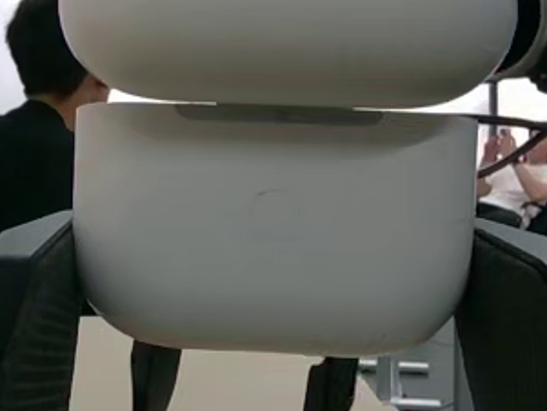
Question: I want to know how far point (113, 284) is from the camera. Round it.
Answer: roughly 0.09 meters

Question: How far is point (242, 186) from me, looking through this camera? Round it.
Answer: roughly 0.09 meters

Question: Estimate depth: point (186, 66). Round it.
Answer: roughly 0.08 meters

